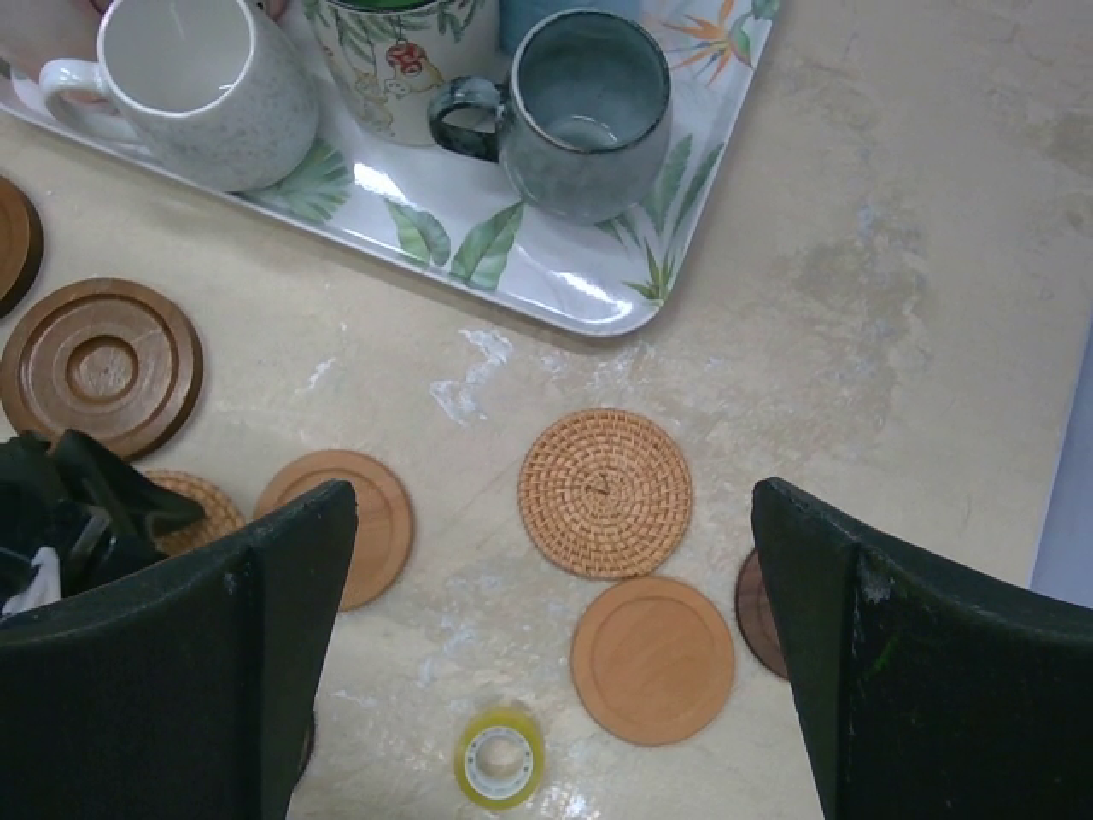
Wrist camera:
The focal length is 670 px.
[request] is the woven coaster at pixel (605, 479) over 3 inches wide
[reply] Yes.
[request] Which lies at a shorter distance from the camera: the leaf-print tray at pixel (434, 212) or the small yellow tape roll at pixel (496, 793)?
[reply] The small yellow tape roll.
